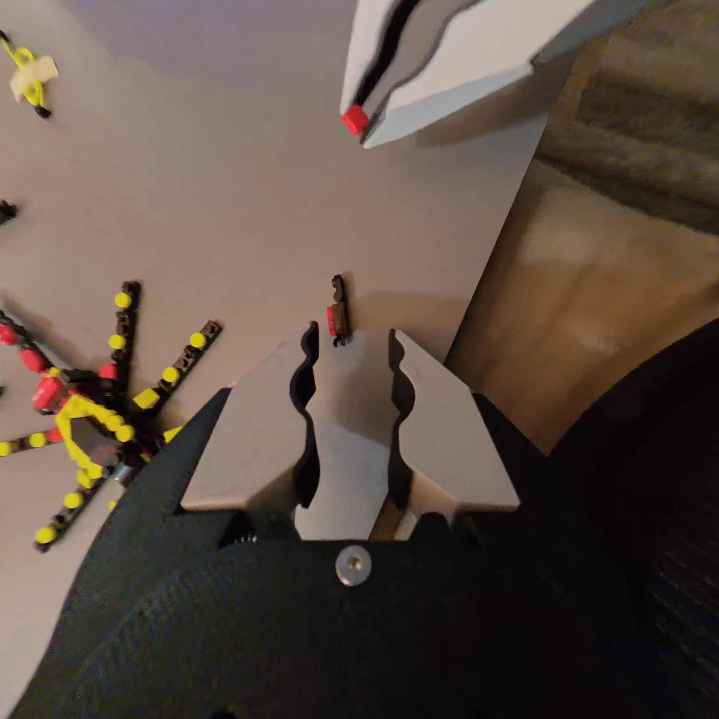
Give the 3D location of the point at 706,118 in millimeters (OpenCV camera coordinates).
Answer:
(899, -623, 781)

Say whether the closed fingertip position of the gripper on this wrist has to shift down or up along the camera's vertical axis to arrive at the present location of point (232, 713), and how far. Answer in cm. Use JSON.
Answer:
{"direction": "down", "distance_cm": 5.8}

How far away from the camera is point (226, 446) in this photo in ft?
0.248

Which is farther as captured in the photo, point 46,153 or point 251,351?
point 46,153

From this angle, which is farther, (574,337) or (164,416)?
(574,337)

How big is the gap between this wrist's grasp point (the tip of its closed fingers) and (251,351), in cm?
6.2

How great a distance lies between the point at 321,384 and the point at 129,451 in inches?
3.95

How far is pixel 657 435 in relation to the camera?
0.132 metres

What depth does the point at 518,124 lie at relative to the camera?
0.154 m

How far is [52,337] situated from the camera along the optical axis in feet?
0.603

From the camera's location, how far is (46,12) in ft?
0.653

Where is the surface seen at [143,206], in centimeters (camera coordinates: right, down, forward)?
(-13.0, -9.2, 18.1)

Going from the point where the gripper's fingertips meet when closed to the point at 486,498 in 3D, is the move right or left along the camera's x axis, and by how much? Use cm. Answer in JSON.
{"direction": "right", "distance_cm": 2.7}

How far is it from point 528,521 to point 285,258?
15.8 centimetres

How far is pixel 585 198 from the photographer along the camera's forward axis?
0.220m

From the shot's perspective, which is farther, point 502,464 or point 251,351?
point 251,351

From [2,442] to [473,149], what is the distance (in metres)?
0.318

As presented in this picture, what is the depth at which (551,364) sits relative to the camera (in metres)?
0.197

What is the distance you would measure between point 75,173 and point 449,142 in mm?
228

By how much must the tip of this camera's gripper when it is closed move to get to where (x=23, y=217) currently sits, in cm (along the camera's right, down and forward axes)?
(-21.4, -7.6, 3.9)

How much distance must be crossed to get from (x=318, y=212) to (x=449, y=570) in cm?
16.9

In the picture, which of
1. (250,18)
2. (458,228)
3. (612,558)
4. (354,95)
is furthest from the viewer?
(250,18)

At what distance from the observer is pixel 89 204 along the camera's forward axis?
0.186m

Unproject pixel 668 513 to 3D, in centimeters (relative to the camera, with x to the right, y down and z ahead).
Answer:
(10.8, 5.4, 10.6)

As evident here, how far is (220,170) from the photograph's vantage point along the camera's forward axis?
0.176 metres

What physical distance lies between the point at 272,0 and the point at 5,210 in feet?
0.675

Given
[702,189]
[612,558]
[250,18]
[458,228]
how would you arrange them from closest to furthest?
[612,558]
[458,228]
[250,18]
[702,189]
